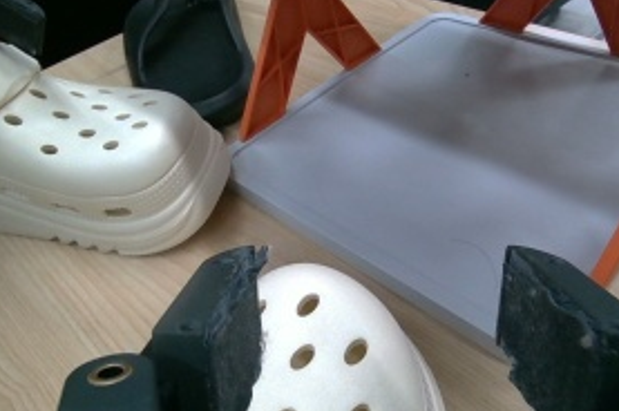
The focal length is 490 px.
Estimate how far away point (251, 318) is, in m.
0.089
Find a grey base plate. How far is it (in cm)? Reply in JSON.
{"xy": [472, 148], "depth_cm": 30.2}
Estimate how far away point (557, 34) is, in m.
0.371
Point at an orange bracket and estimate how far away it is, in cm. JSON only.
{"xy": [322, 21], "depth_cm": 33.2}
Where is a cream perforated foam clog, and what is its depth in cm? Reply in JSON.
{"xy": [43, 157], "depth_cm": 25.7}
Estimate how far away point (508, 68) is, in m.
0.355
